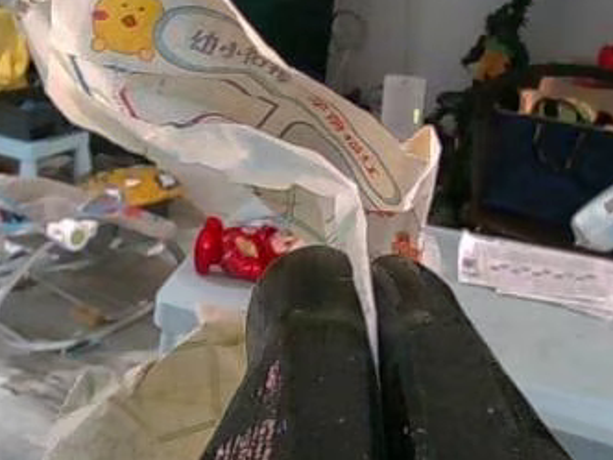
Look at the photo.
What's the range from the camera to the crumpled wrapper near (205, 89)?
13.2 centimetres
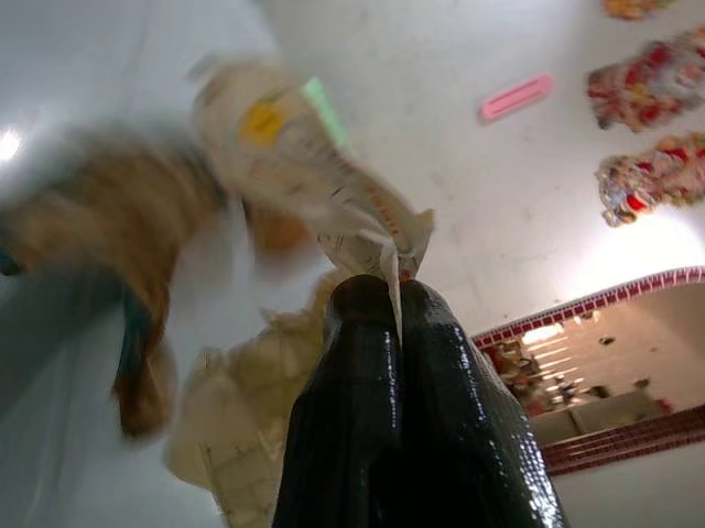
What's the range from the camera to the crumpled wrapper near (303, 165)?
12.4 centimetres
